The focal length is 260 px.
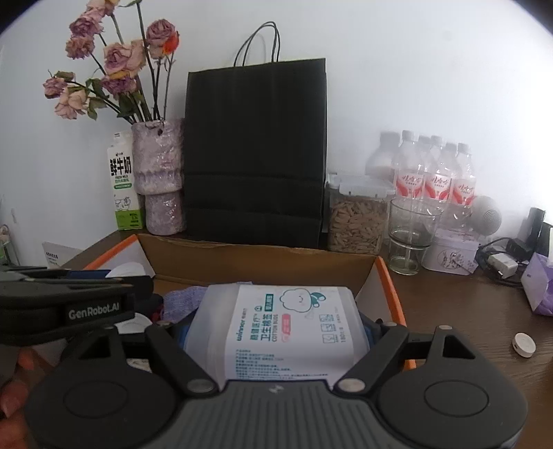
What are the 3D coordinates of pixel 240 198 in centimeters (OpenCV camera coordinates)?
(-6.6, -8.8, 44.2)

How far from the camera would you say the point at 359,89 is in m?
0.411

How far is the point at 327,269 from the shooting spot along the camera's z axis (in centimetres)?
29.9

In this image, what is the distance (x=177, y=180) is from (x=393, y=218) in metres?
0.407

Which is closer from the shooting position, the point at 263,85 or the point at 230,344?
the point at 230,344

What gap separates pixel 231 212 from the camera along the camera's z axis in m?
0.454

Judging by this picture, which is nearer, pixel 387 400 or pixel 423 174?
pixel 387 400

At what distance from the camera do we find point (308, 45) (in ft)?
1.274

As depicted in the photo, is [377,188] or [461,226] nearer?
[377,188]

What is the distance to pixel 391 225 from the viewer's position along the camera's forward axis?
40.1 cm

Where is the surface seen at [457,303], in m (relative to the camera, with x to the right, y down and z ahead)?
(0.266, 0.081, 0.306)

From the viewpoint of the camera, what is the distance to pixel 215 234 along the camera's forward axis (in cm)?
47.8

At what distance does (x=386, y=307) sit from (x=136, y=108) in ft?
1.730

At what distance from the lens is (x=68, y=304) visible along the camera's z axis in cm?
8.0

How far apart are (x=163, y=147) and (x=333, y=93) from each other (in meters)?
0.342

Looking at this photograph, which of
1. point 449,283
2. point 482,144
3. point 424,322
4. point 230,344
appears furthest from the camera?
point 482,144

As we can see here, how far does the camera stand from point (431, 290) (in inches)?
13.41

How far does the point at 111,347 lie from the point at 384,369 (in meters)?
0.084

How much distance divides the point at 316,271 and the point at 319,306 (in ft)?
0.655

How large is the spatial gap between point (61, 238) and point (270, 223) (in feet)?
3.120

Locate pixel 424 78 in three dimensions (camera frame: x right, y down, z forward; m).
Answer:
(0.292, -0.339, 0.363)

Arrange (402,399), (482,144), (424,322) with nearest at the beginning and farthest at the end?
(402,399) < (424,322) < (482,144)

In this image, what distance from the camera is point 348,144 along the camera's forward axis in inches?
18.34
